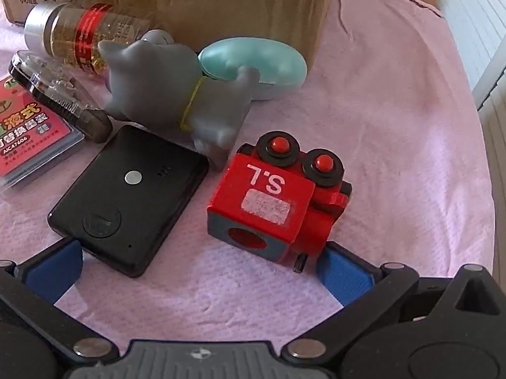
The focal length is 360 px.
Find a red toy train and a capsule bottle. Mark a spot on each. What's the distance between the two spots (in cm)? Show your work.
Red toy train: at (276, 205), depth: about 13.4 cm
Capsule bottle: at (86, 32), depth: about 18.7 cm
Gap in the image plane: about 12.8 cm
Depth gap = 18.7 - 13.4 = 5.3 cm
Total distance = sqrt(gap in the image plane^2 + depth gap^2) = sqrt(12.8^2 + 5.3^2) = 13.9 cm
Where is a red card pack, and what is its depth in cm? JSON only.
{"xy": [18, 132], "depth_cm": 17.8}
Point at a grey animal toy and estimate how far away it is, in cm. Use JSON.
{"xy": [179, 88], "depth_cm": 15.4}
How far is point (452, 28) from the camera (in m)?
0.711
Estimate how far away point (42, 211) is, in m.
0.160
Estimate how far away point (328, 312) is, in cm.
13.4
